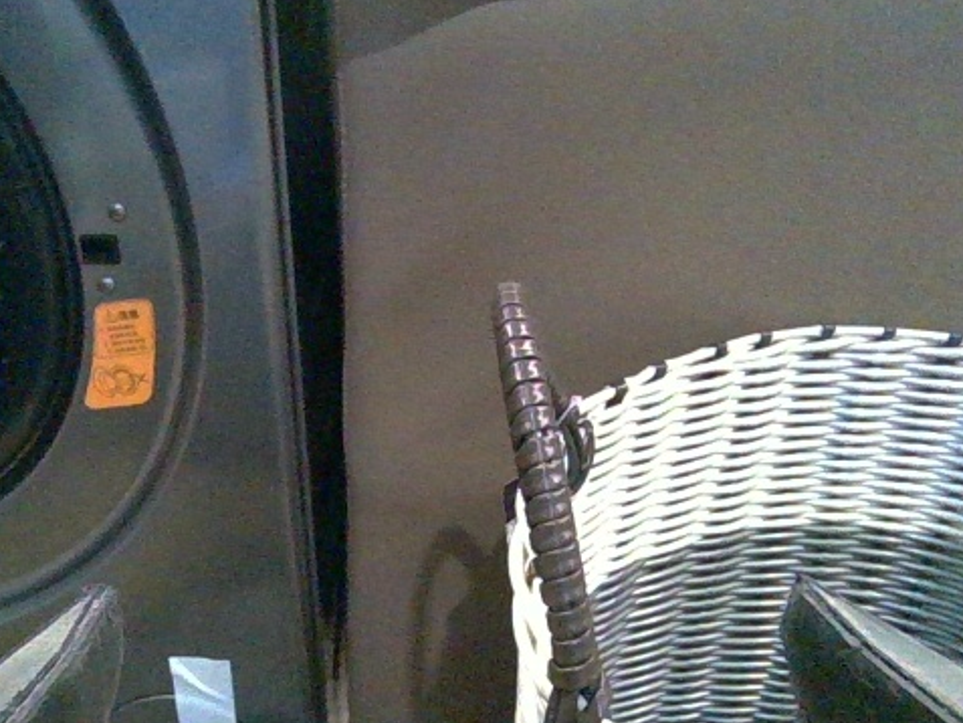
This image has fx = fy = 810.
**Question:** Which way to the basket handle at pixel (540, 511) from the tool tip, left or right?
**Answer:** right

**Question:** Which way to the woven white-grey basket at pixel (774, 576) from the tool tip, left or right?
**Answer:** right

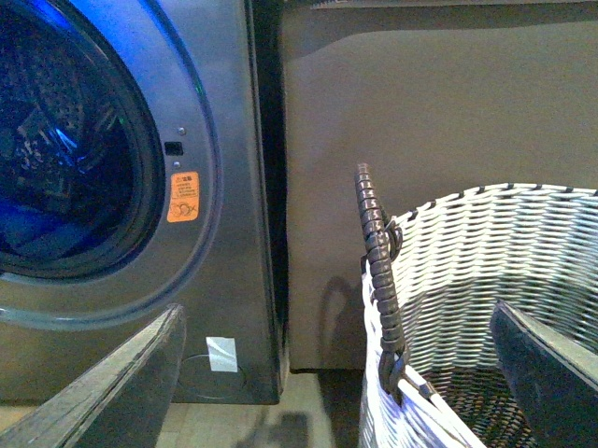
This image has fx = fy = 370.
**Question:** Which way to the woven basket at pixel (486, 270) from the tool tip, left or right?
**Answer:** right

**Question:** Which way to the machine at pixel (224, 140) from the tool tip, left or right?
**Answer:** left

